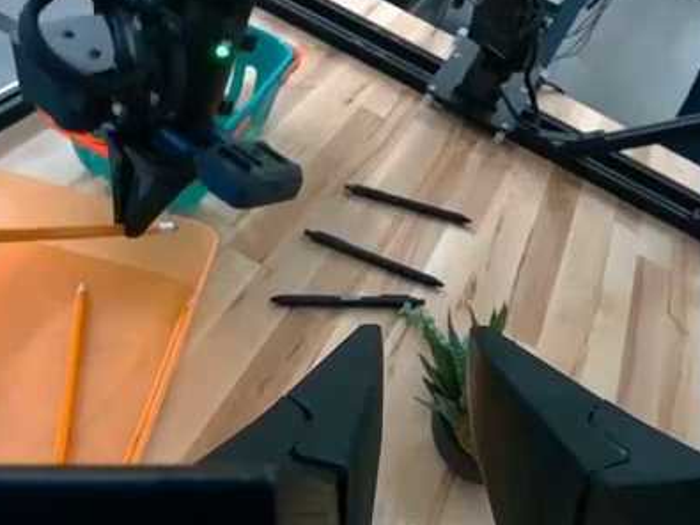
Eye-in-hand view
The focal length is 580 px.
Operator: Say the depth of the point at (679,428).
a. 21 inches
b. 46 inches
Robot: a
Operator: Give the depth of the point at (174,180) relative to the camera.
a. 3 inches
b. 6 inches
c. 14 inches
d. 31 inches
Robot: c
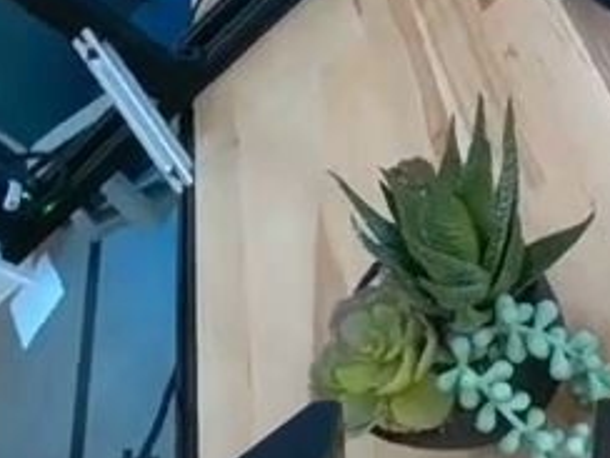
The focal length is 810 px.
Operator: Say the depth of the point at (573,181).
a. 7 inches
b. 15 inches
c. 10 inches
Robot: b
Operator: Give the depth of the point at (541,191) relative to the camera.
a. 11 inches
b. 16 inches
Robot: b
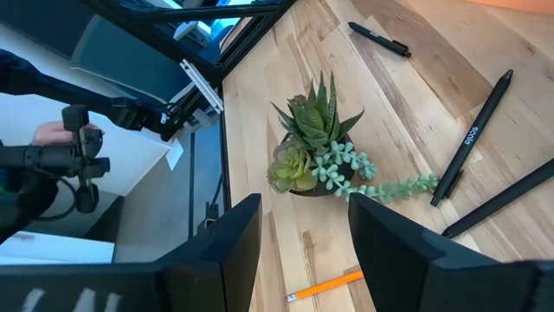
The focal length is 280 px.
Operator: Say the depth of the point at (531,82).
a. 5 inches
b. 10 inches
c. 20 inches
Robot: b
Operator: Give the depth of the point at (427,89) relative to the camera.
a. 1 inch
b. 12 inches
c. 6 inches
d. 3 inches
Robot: b
